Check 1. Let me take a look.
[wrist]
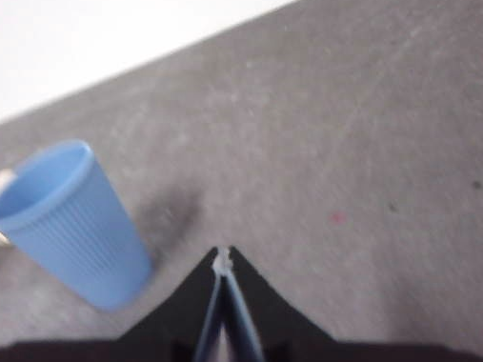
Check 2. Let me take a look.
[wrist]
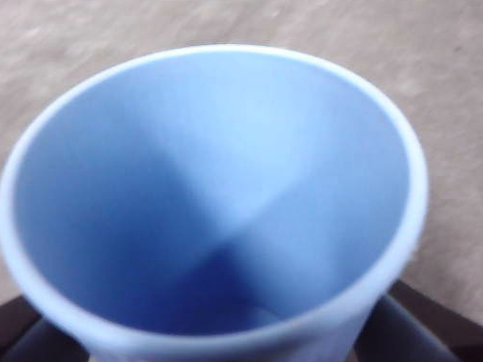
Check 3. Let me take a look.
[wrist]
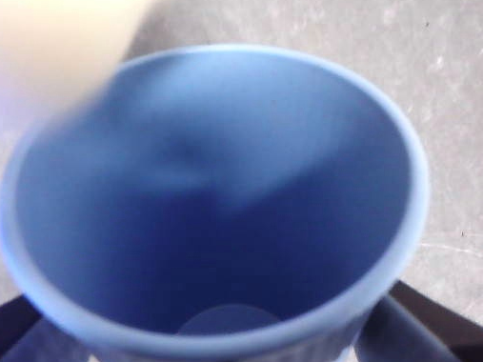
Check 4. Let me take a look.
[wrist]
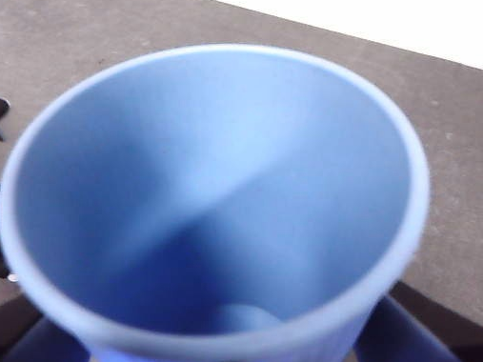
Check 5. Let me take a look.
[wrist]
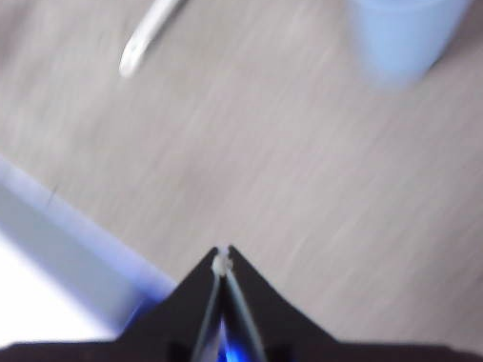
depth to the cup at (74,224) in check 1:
0.272 meters.
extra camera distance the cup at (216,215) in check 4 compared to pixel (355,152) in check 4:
0.038 meters.
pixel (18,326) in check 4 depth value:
0.082 meters.
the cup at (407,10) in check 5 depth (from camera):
0.243 meters.
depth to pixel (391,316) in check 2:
0.099 meters.
